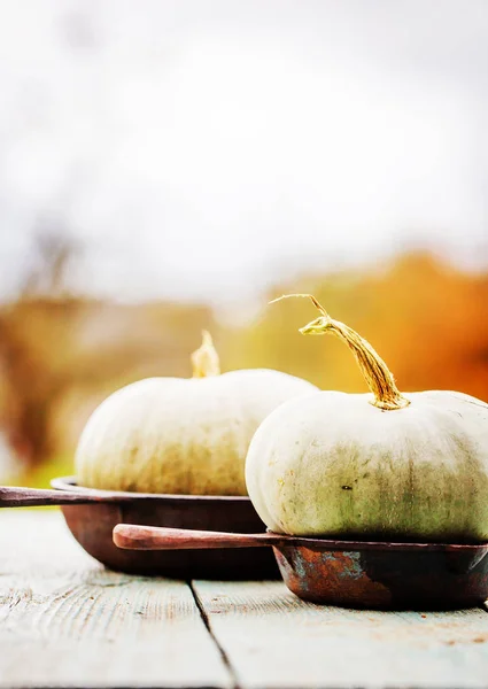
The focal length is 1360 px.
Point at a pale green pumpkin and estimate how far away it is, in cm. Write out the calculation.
Pixel: (181, 430)
Edges: (76, 469), (310, 384)
Size in the image = √((310 - 76)² + (469 - 384)²) = 249 px
Physical size ≈ 20.2 cm
Distance = focal length · physical size / size in the image = 1360 · 20.2 / 249 = 110.3 cm
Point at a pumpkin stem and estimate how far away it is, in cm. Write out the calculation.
Pixel: (361, 354)
Edges: (297, 294), (405, 405)
Size in the image = √((405 - 297)² + (405 - 294)²) = 155 px
Physical size ≈ 10.9 cm
Distance = focal length · physical size / size in the image = 1360 · 10.9 / 155 = 95.6 cm
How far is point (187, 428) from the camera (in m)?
1.089
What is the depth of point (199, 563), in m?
1.048
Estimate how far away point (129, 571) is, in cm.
108.1
